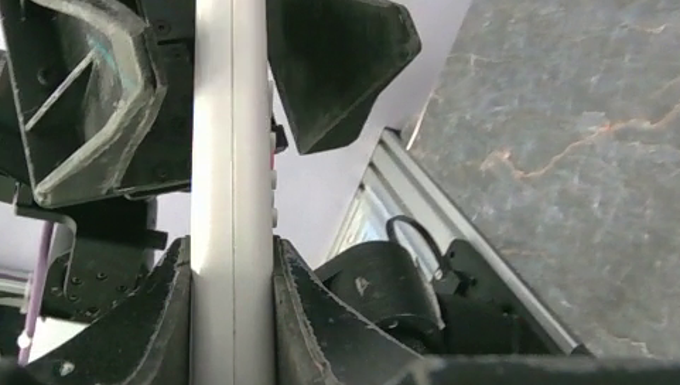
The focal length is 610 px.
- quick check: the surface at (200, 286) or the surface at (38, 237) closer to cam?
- The surface at (200, 286).
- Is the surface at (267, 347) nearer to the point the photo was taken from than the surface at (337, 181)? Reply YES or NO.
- YES.
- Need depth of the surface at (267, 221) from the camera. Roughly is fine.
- About 12 cm.
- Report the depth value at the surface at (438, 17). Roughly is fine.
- About 66 cm.
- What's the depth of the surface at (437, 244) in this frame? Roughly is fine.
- About 58 cm.
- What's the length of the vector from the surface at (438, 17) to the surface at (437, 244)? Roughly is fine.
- About 24 cm.
